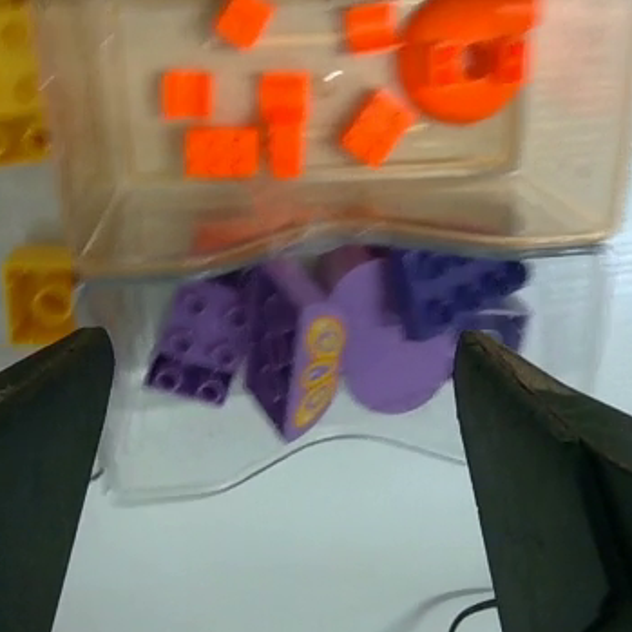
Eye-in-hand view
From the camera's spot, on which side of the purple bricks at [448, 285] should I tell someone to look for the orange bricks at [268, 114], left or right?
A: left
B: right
A: left
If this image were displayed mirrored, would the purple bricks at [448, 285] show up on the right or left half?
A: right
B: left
B: left
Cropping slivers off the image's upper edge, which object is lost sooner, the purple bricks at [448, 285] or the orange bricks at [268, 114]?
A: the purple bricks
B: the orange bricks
B: the orange bricks
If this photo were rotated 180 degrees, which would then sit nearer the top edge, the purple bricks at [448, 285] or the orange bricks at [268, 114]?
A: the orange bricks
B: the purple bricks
B: the purple bricks
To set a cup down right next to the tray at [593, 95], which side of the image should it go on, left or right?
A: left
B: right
B: right
